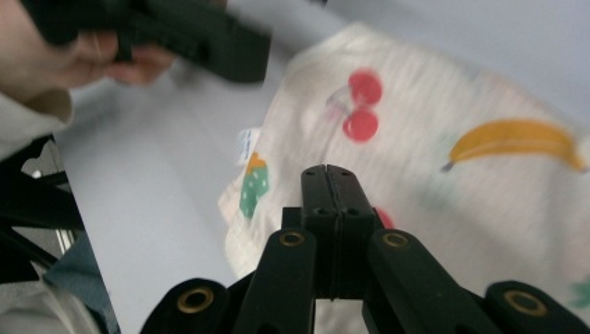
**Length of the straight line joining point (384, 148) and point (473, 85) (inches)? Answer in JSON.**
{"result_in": 1.7}

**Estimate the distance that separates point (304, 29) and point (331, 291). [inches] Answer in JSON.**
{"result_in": 6.4}

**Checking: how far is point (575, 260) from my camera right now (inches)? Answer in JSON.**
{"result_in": 4.2}

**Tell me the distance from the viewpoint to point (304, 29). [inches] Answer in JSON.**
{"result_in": 7.5}

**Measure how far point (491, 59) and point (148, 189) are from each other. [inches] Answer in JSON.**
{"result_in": 8.9}

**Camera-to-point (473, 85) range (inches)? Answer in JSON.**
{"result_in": 4.7}

